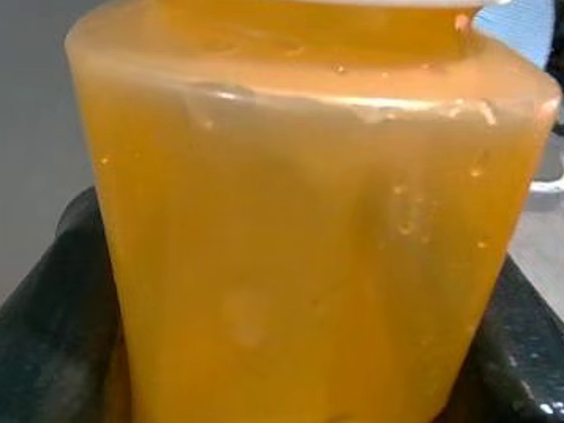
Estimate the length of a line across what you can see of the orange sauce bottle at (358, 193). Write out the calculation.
Physical size ~ 4.0 cm
Edges: (98, 193), (526, 193)
Apparent size = 526 - 98 = 428 px
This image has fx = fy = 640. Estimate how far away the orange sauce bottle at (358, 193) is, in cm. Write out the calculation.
Distance = focal length * physical size / apparent size = 640 * 4.0 / 428 = 6.0 cm
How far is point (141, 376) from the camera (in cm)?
6.5
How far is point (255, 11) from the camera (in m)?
0.059
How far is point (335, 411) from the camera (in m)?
0.062
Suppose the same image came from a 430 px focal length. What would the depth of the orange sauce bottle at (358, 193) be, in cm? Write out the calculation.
Distance = focal length * physical size / apparent size = 430 * 4.0 / 428 = 4.0 cm
